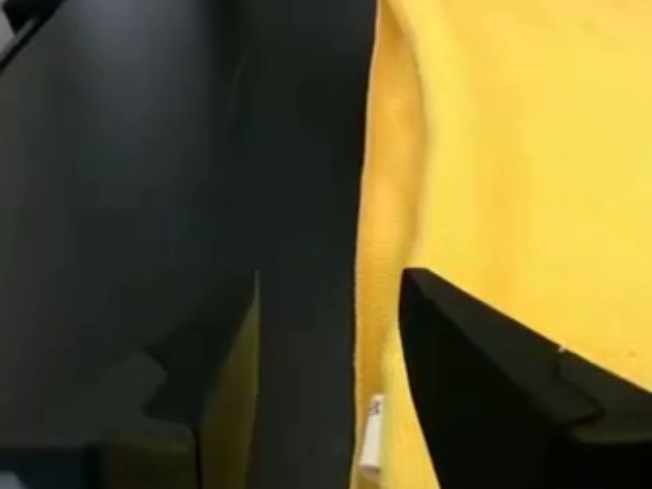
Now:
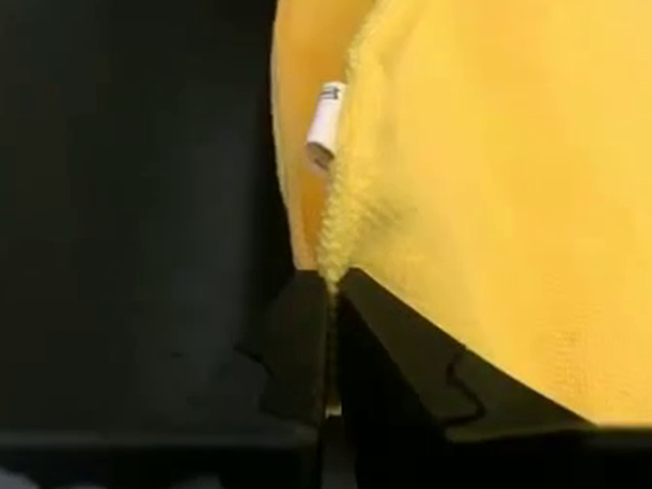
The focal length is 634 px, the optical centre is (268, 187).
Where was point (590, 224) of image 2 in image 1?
hidden
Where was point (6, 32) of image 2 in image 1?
[74, 222]
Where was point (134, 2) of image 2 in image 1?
[187, 190]
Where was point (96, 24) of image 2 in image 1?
[150, 211]
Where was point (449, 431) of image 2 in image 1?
on the gripper
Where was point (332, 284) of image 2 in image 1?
on the gripper
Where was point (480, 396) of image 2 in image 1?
on the gripper
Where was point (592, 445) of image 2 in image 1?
on the gripper
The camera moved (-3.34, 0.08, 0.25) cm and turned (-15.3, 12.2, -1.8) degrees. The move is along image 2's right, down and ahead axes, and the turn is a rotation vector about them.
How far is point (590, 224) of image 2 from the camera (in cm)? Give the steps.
In image 1: hidden, so can't triangulate
Depth by eye ~ 18.2 cm
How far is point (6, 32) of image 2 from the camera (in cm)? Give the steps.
In image 1: (74, 222)
Lens distortion: small
Without the rotation = (74, 222) rotated by (15.3, -12.2, 1.8) degrees = (-93, 36)
Shift in x = -93 - 6 = -99 px
Pixels from centre = -93 - 268 = -361 px
Depth = (focal length * move right - pixels from centre * move ahead) / shift = (634 * (-3.34) - (-361) * 0.25) / (-99) = (-2117.56 - (-90.25)) / (-99) = -2027.31 / (-99) = 20.5 cm
